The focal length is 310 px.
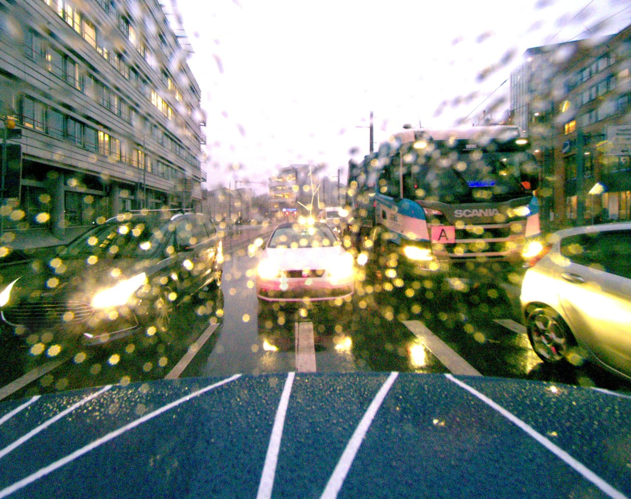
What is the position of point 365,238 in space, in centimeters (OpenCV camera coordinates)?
(140, -34, 897)

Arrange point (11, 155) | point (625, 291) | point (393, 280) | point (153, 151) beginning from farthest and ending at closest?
point (153, 151) > point (11, 155) > point (393, 280) > point (625, 291)

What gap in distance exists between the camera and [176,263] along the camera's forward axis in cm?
470

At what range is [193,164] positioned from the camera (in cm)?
4138

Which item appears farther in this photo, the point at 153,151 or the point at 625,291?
the point at 153,151

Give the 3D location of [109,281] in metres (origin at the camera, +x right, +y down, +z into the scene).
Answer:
(-2.56, 0.39, 3.65)

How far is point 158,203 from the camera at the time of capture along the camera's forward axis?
31860 mm

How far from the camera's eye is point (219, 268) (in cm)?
712

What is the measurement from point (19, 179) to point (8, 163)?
66 centimetres

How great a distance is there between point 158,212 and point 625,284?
119 ft

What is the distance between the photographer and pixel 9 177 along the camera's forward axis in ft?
31.0

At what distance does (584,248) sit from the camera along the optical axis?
9.95 ft

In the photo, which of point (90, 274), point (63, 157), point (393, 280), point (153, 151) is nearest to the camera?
point (90, 274)

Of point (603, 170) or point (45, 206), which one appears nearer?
point (45, 206)

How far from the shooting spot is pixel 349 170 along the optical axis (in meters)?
9.66

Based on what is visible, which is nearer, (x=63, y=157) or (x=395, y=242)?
(x=395, y=242)

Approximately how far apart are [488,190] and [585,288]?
12.9 ft

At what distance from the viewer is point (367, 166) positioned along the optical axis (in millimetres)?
8636

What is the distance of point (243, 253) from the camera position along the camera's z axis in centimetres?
1449

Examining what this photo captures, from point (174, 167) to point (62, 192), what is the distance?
18.4 meters

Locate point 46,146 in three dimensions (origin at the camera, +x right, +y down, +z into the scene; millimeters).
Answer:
(-13202, -4992, 13553)

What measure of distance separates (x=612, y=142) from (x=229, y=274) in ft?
85.7

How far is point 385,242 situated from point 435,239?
1195mm
